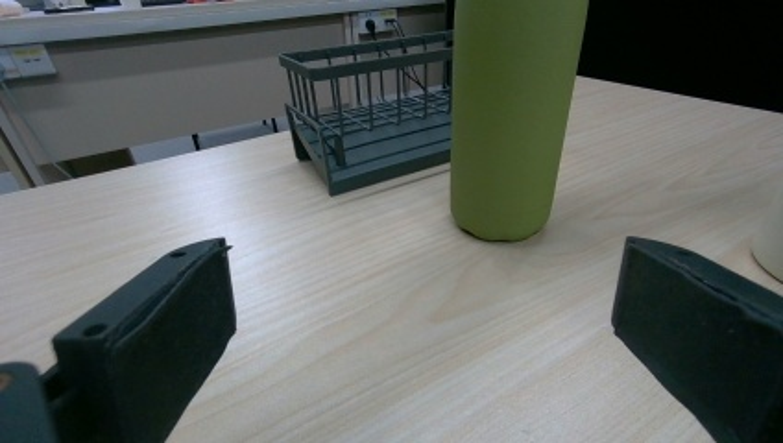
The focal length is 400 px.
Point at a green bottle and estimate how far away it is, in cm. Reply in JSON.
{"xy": [517, 35], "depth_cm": 19.8}
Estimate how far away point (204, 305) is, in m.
0.081
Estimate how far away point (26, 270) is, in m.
0.269
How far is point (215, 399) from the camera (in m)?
0.177
